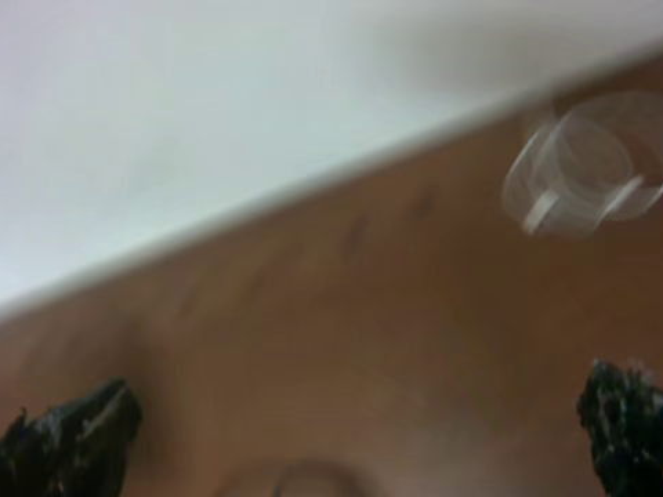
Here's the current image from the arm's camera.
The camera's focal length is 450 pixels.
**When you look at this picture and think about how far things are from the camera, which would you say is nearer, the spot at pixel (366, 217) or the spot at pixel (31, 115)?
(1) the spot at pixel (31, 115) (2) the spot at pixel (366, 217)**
(1) the spot at pixel (31, 115)

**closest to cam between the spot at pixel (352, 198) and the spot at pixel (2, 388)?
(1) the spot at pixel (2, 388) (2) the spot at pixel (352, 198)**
(2) the spot at pixel (352, 198)

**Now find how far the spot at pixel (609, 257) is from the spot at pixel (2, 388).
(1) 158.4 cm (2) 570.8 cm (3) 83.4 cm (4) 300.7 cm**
(3) 83.4 cm

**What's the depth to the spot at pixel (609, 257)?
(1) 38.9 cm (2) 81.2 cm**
(1) 38.9 cm

